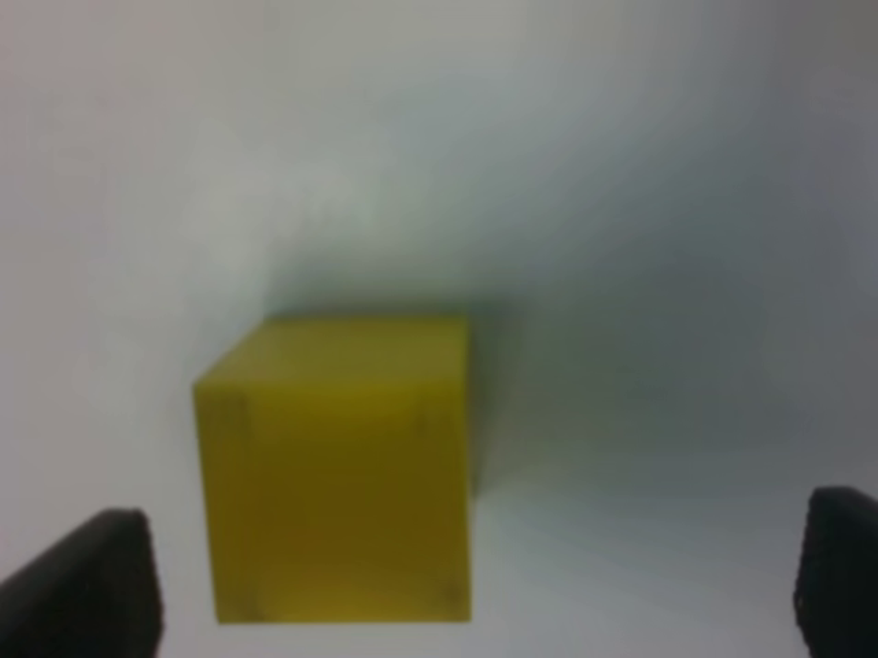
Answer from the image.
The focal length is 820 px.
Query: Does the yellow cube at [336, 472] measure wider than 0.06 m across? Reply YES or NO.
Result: NO
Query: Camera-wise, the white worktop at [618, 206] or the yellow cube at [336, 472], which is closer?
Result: It looks like the yellow cube is nearer.
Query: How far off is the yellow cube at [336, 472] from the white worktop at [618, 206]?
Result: About 6.7 cm apart.
